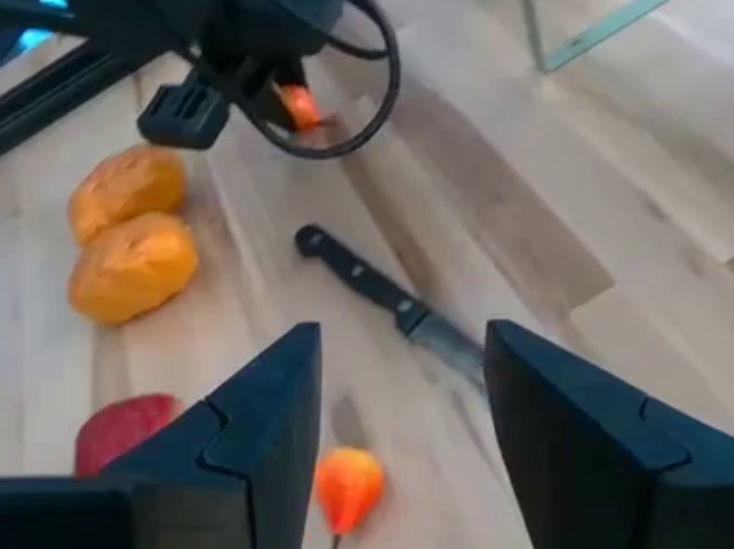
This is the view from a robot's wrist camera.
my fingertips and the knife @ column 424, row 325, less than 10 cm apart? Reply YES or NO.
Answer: NO
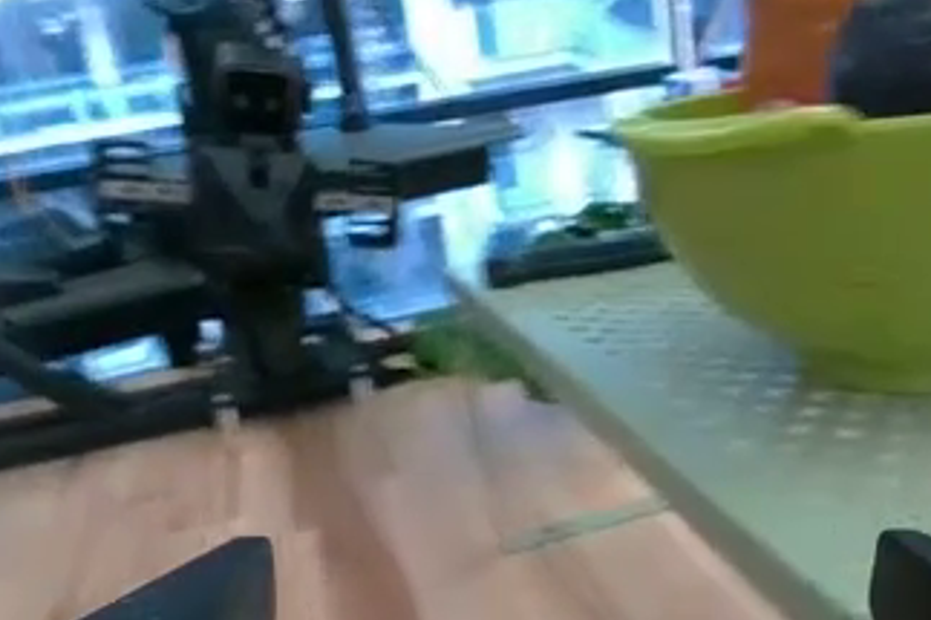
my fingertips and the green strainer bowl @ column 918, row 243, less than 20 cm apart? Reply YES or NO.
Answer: YES
